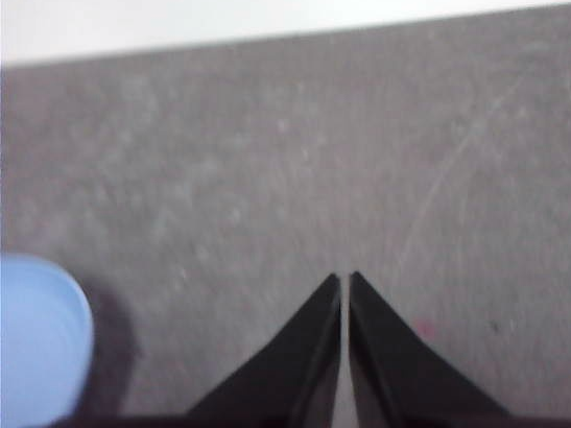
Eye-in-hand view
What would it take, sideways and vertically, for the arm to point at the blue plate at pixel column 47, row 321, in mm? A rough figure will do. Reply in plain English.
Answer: You'd go 174 mm to the left and 108 mm down.
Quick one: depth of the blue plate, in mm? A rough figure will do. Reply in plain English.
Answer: 278 mm, roughly.
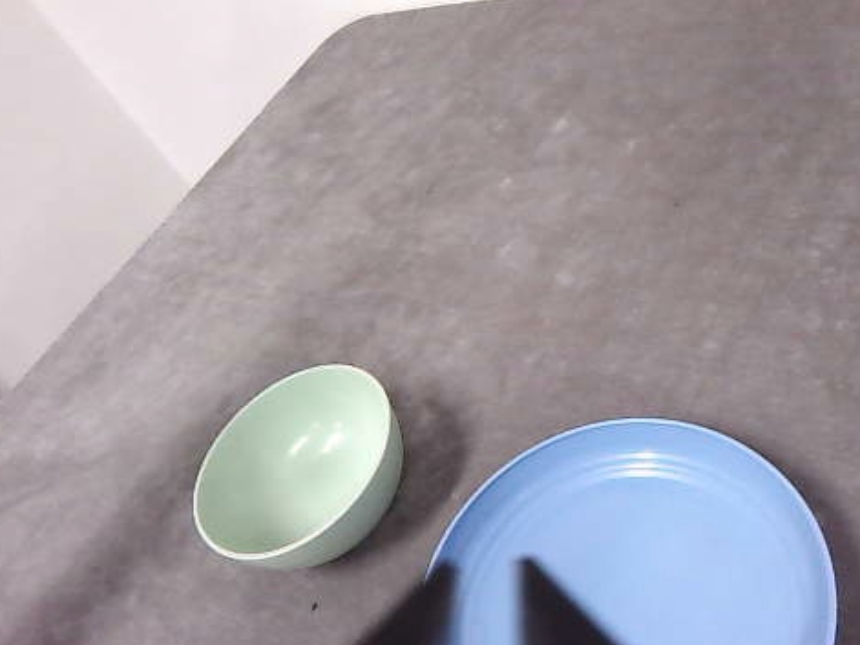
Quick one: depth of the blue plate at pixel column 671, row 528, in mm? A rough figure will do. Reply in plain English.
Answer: 415 mm, roughly.
